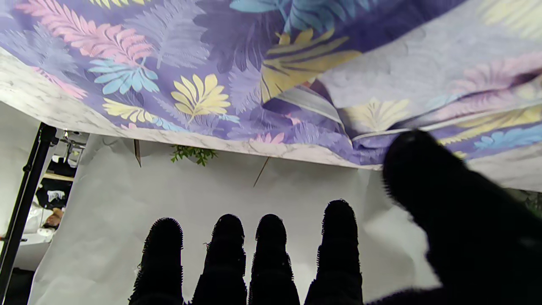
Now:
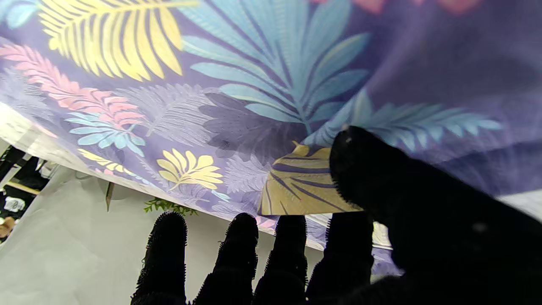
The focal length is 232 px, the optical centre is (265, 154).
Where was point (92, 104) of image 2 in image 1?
[107, 46]
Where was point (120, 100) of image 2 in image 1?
[129, 33]
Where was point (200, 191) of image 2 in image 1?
[213, 121]
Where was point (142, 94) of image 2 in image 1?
[146, 19]
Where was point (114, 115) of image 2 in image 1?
[127, 51]
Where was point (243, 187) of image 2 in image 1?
[248, 104]
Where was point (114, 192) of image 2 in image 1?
[141, 150]
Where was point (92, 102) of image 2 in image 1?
[107, 44]
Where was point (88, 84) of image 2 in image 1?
[103, 20]
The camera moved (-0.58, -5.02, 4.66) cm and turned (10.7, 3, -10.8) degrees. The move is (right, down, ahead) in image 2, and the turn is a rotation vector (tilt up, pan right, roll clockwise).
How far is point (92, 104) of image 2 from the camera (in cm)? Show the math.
In image 1: (107, 46)
Lens distortion: small
Corrected for the turn = (107, 46) rotated by (-10.7, -3, 10.8) degrees = (120, 65)
Disparity in y = 65 - 104 = -39 px
Pixels from centre = 65 - 154 = -89 px
Depth = (focal length * move down - pixels from centre * move ahead) / disparity = (232 * (-5.02) - (-89) * 4.66) / (-39) = (-1164.64 - (-414.74)) / (-39) = -749.9 / (-39) = 19.2 cm
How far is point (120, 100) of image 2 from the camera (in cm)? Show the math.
In image 1: (129, 33)
Lens distortion: small
Corrected for the turn = (129, 33) rotated by (-10.7, -3, 10.8) degrees = (145, 59)
Disparity in y = 59 - 100 = -41 px
Pixels from centre = 59 - 154 = -95 px
Depth = (focal length * move down - pixels from centre * move ahead) / disparity = (232 * (-5.02) - (-95) * 4.66) / (-41) = (-1164.64 - (-442.7)) / (-41) = -721.94 / (-41) = 17.6 cm
